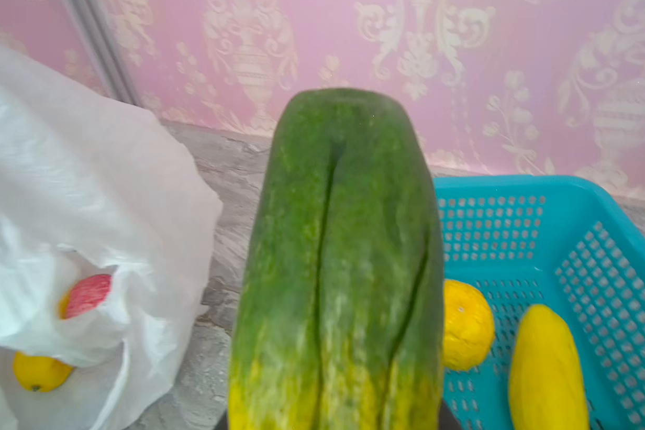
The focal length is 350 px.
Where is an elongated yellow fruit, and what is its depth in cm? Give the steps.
Pixel: (548, 403)
Edge pixels: (509, 399), (583, 388)
Size in pixels = √((583 - 509)² + (399 - 388)²) = 75 px
Physical size ≈ 6.0 cm
Distance from the camera = focal length · physical size / size in pixels = 350 · 6.0 / 75 = 28.0 cm
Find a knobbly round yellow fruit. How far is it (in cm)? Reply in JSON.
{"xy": [467, 311], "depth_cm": 32.8}
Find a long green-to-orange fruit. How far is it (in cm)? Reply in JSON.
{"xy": [335, 370], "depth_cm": 5.9}
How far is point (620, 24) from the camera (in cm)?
41.6
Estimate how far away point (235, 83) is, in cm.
67.3
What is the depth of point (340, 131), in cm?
7.9
